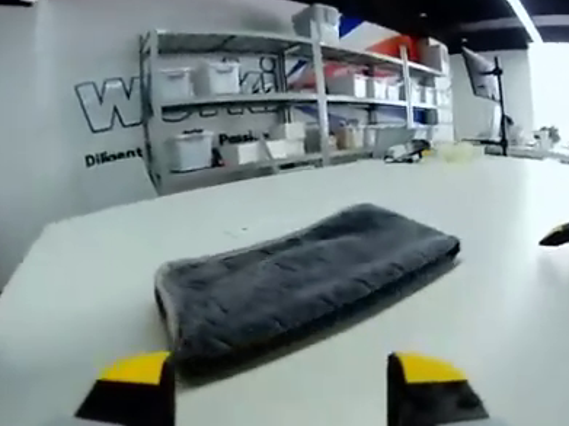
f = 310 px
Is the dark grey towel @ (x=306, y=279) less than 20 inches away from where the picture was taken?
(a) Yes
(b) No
a
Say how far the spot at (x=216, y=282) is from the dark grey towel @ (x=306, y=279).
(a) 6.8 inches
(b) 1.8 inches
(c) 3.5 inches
c
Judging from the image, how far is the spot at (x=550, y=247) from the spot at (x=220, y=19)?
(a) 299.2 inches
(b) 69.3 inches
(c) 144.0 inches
c
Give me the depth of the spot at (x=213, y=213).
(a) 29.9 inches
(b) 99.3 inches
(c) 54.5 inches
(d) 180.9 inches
a
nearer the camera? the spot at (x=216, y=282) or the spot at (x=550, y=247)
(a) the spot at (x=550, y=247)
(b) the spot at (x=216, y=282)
b
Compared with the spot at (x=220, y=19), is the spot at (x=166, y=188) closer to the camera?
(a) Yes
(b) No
a
